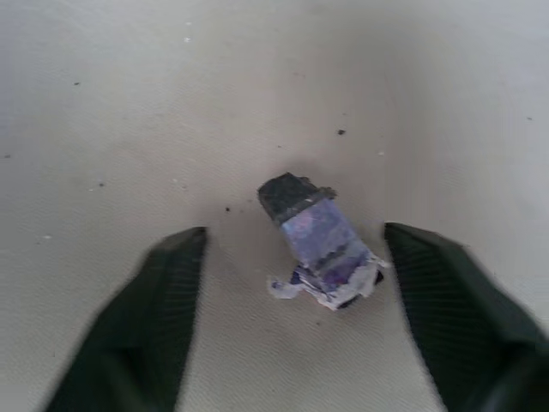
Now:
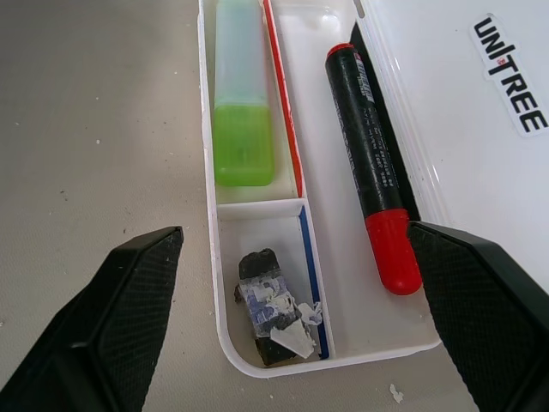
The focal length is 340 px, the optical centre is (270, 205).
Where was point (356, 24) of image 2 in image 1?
out of view
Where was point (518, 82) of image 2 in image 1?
out of view
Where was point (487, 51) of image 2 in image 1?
out of view
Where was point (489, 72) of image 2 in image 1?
out of view
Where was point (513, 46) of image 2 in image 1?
out of view
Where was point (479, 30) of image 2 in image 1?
out of view
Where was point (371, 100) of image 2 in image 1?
out of view
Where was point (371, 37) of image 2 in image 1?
out of view
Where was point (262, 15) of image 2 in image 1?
out of view
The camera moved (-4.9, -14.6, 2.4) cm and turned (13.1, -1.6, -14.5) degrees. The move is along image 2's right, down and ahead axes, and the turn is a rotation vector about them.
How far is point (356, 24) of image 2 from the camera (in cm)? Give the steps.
In image 1: out of view, so can't triangulate
Estimated depth ≈ 17.6 cm
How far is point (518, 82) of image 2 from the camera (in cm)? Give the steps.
In image 1: out of view, so can't triangulate
Estimated depth ≈ 11.9 cm
